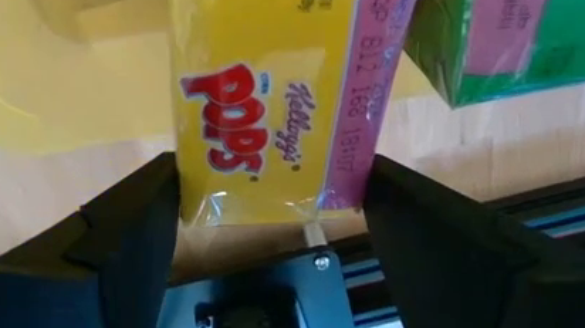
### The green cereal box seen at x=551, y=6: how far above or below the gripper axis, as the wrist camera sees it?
Target offset 43 millimetres up.

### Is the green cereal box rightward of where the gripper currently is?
Yep

